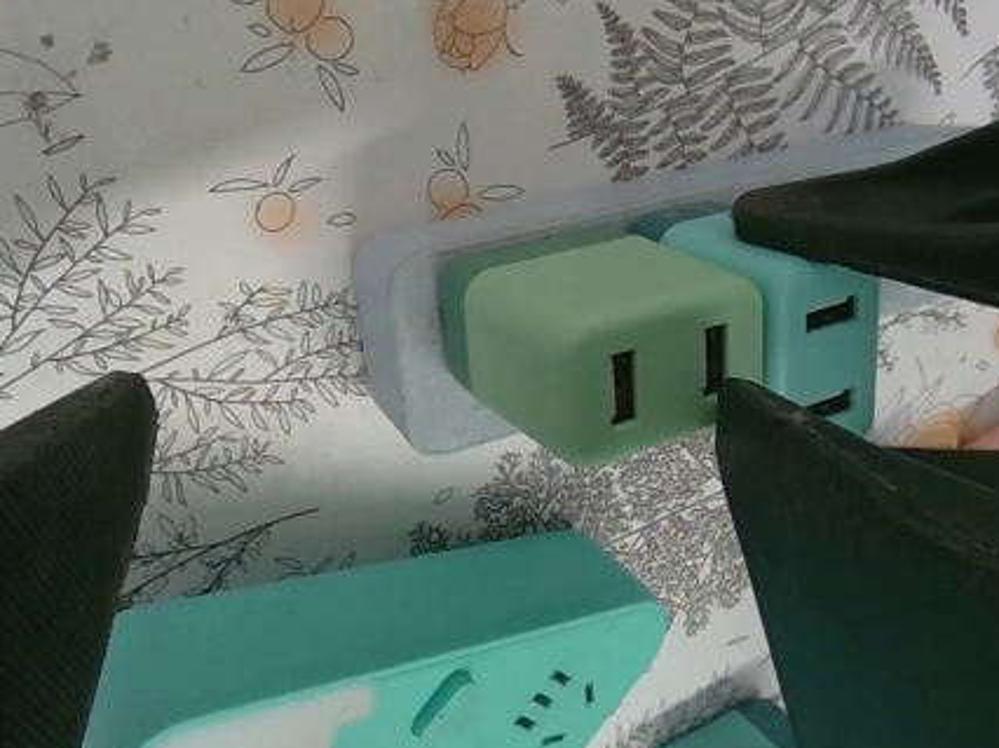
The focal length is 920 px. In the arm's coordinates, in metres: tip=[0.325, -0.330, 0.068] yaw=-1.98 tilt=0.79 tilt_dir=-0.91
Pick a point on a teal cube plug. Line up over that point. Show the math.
Teal cube plug: pixel (786, 331)
Spot straight below the gripper: (319, 320)
Error right in the image ≈ 0.058 m
Error up in the image ≈ 0.009 m
Image right, in the arm's axes = (cos(yaw), sin(yaw)) = (cos(-1.98), sin(-1.98)) = (-0.398, -0.917)
Image up, in the arm's axes = (-sin(yaw), cos(yaw)) = (0.917, -0.398)
Move = error right × image right + error up × image up = 0.058 × (-0.398, -0.917) + 0.009 × (0.917, -0.398) = (-0.015, -0.057) m
Goal = tip + move = (0.325, -0.330) + (-0.015, -0.057) = (0.310, -0.387) m
Distance to move = √((-0.015)² + (-0.057)²) = 0.059 m
Lined up before the move (within 0.02 m)? 0.059 ≥ 0.02, so no
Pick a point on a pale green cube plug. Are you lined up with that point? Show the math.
Pale green cube plug: pixel (606, 374)
Spot straight below the gripper: (319, 320)
Error right in the image ≈ 0.021 m
Error up in the image ≈ 0.006 m, after correcting for the viewing angle (in raw pixels, the point is below the landing spot)
Image right, in the arm's axes = (cos(yaw), sin(yaw)) = (cos(-1.98), sin(-1.98)) = (-0.398, -0.917)
Image up, in the arm's axes = (-sin(yaw), cos(yaw)) = (0.917, -0.398)
Move = error right × image right + error up × image up = 0.021 × (-0.398, -0.917) + 0.006 × (0.917, -0.398) = (-0.003, -0.022) m
Goal = tip + move = (0.325, -0.330) + (-0.003, -0.022) = (0.322, -0.352) m
Distance to move = √((-0.003)² + (-0.022)²) = 0.022 m
Lined up (within 0.02 m)? 0.022 ≥ 0.02, so no
